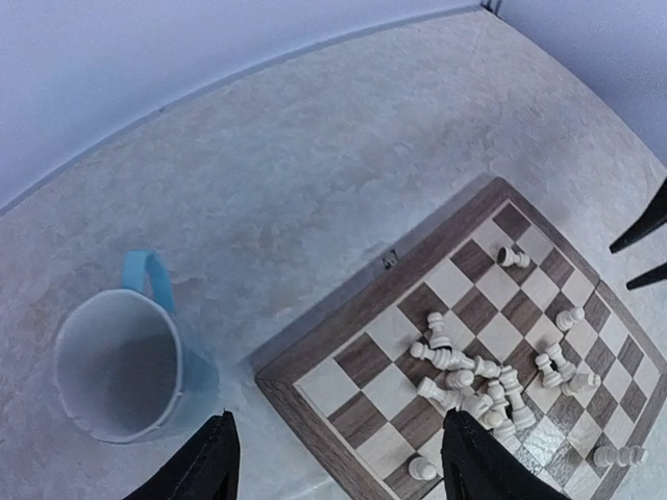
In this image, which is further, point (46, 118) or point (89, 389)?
point (46, 118)

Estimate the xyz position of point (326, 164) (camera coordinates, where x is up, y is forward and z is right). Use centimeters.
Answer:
(8.5, 35.7, -0.8)

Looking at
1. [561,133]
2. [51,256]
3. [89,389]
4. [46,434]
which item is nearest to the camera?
[89,389]

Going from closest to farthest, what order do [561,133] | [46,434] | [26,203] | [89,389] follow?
[89,389]
[46,434]
[26,203]
[561,133]

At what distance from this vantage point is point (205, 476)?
7.2 centimetres

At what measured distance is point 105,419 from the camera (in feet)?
0.549

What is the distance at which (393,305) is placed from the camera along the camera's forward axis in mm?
271

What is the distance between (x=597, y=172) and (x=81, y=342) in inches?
21.61

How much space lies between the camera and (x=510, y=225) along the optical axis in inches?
12.09

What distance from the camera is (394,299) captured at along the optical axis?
0.897 feet

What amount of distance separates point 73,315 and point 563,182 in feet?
1.549

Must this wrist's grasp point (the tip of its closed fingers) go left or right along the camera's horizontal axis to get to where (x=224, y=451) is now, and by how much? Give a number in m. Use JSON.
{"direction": "left", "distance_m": 0.031}

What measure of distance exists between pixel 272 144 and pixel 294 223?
9.8 centimetres

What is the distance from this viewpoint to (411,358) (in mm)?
253

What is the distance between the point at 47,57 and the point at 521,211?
502mm

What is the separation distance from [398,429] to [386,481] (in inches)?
1.51

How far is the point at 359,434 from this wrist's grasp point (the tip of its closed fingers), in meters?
0.154

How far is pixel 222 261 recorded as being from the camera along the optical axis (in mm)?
307

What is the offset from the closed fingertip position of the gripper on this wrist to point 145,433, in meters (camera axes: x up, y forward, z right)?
(-0.037, 0.052, -0.092)

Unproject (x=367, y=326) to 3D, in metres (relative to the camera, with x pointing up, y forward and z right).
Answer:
(-0.055, 0.263, 0.024)

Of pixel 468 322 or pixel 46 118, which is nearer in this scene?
pixel 468 322

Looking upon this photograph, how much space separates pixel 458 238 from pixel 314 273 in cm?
12.5

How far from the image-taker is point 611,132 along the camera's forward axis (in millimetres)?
421

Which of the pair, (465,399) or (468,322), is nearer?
(465,399)

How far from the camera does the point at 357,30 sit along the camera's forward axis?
0.490 m

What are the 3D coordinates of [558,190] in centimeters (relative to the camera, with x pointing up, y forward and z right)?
(6.9, 36.2, 25.3)

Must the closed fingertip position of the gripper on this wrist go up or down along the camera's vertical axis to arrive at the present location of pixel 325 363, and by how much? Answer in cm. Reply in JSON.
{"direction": "down", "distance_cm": 2.8}
